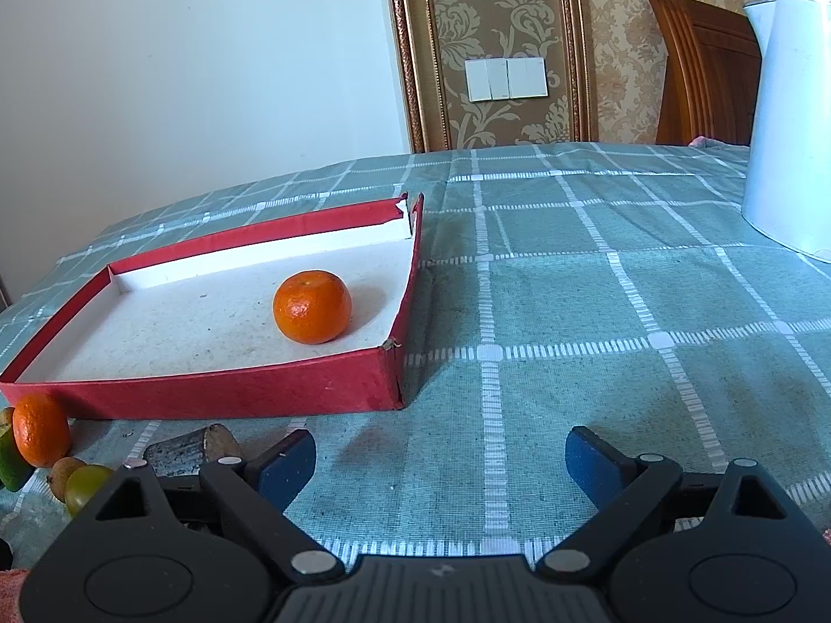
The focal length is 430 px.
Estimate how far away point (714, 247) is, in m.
0.279
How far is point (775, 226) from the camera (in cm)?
27.9
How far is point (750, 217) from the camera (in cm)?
31.1
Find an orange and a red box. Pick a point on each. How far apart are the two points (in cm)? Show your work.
Orange: at (312, 305), depth ≈ 21.8 cm
Red box: at (172, 334), depth ≈ 26.2 cm
Difference in the image plane ≈ 12.4 cm
Depth difference = 26.2 - 21.8 = 4.4 cm
Total distance = √(difference in the image plane² + depth difference²) = √(12.4² + 4.4²) = 13.2 cm
